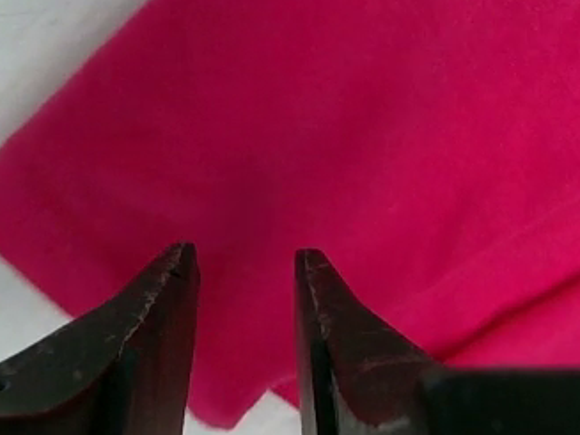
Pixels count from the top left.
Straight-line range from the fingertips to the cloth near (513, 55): 0.08 meters.
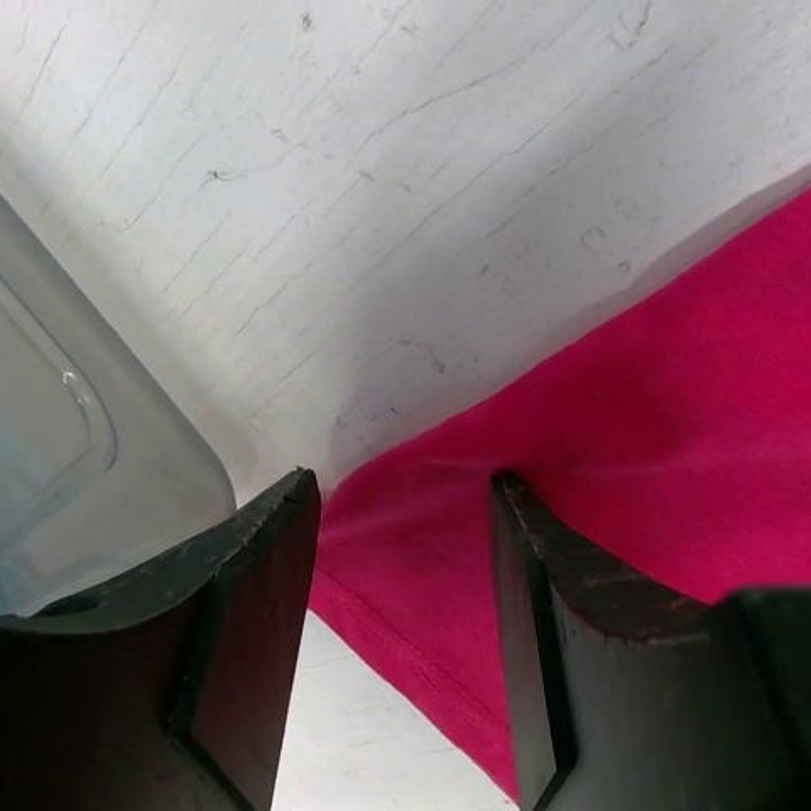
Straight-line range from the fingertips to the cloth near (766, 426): 0.07 meters.
